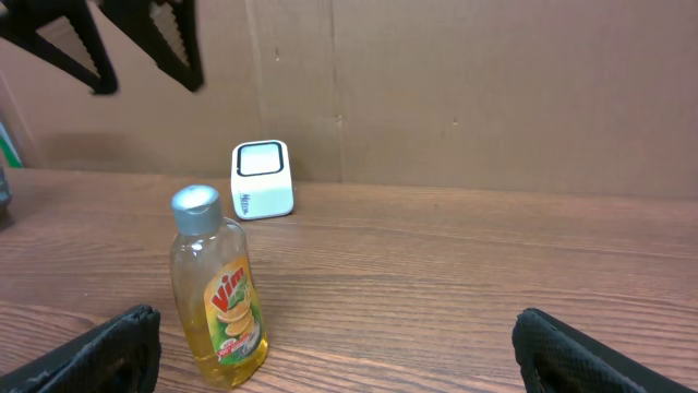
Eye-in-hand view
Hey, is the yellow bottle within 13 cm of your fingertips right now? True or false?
False
